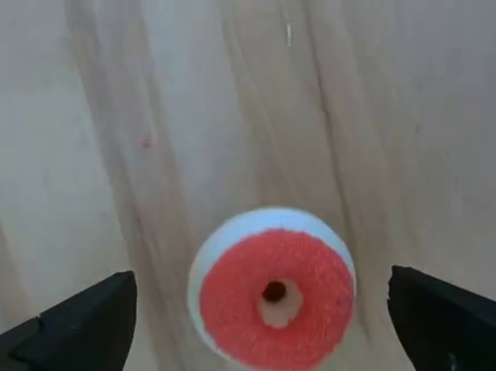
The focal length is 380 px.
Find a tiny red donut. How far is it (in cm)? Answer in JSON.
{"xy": [280, 254], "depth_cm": 10.6}
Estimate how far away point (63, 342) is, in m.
0.07
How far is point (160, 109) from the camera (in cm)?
12.3
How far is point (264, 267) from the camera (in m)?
0.11
